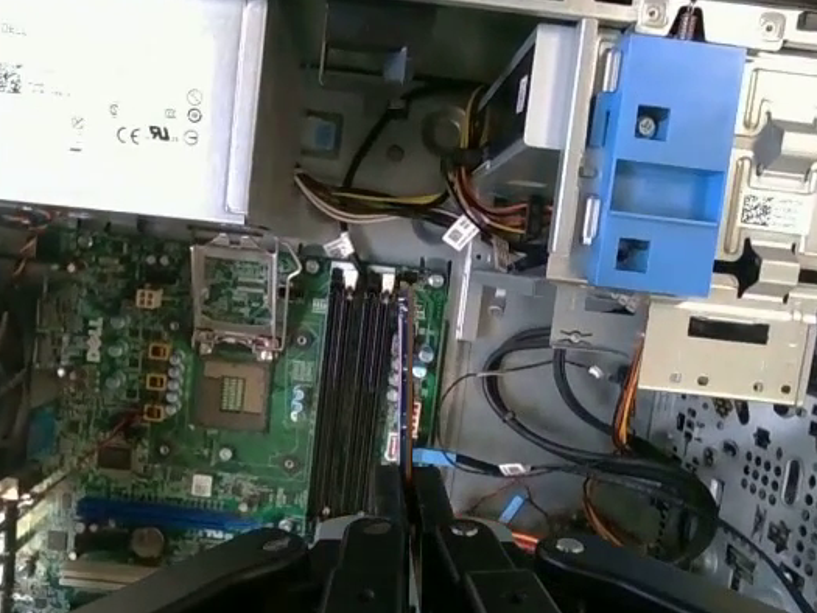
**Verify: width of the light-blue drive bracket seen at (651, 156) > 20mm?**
yes

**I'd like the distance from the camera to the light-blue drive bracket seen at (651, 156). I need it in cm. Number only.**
20.0

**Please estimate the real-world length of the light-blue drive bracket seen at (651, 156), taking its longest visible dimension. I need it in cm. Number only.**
8.2

